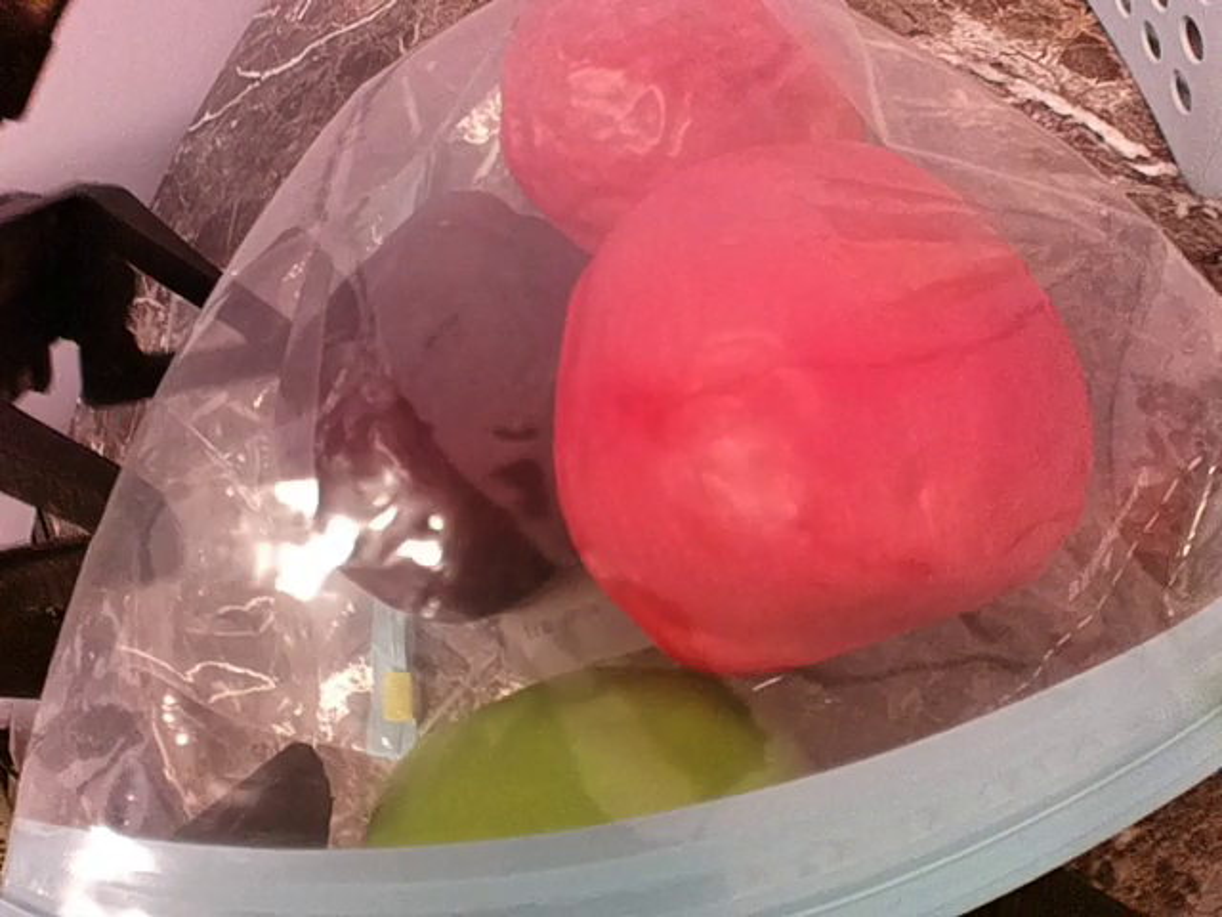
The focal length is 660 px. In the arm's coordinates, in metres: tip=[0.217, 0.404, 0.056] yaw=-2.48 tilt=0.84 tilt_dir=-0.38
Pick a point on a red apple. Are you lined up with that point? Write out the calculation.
Red apple: pixel (825, 411)
Going straight down, the gripper lands at: (699, 744)
Offset right in the picture ≈ 0.040 m
Offset up in the picture ≈ 0.050 m
Picture right, in the arm's axes = (cos(yaw), sin(yaw)) = (cos(-2.48), sin(-2.48)) = (-0.789, -0.614)
Picture up, in the arm's axes = (-sin(yaw), cos(yaw)) = (0.614, -0.789)
Move = offset right × picture right + offset up × picture up = 0.040 × (-0.789, -0.614) + 0.050 × (0.614, -0.789) = (-0.001, -0.064) m
New position = tip + move = (0.217, 0.404) + (-0.001, -0.064) = (0.216, 0.340) m
Distance to move = √((-0.001)² + (-0.064)²) = 0.064 m
Lined up (within 0.02 m)? 0.064 ≥ 0.02, so no
